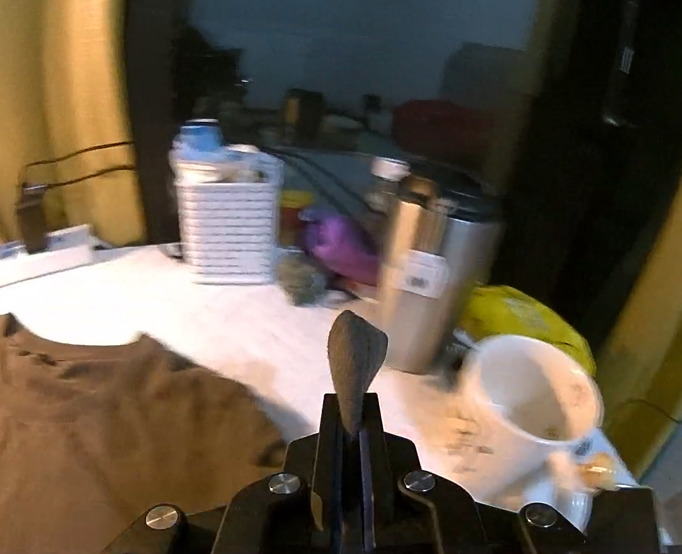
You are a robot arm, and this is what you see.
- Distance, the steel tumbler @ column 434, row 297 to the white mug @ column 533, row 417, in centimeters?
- approximately 12.5 centimetres
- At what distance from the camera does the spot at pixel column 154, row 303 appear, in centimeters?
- approximately 36.5 centimetres
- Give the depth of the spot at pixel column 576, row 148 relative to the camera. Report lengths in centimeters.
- approximately 69.7 centimetres
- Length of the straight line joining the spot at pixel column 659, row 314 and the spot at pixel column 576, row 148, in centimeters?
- approximately 39.0 centimetres
